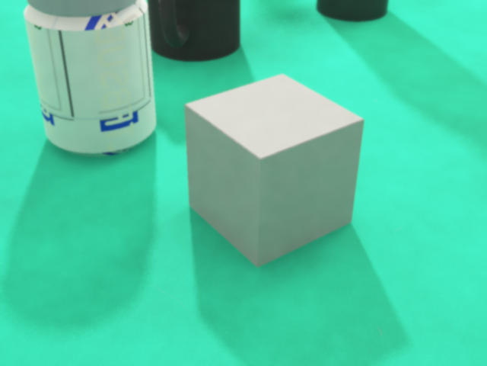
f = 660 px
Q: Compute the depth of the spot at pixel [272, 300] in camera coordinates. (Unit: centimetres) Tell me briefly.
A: The depth at the spot at pixel [272, 300] is 27.3 centimetres.
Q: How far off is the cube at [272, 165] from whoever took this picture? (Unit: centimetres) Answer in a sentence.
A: The camera's distance to the cube at [272, 165] comes out to 26.3 centimetres.
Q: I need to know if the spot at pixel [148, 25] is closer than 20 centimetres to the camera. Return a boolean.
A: False
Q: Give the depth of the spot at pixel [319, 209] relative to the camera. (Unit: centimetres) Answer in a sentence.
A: The estimated depth of the spot at pixel [319, 209] from the camera is 29.6 centimetres.
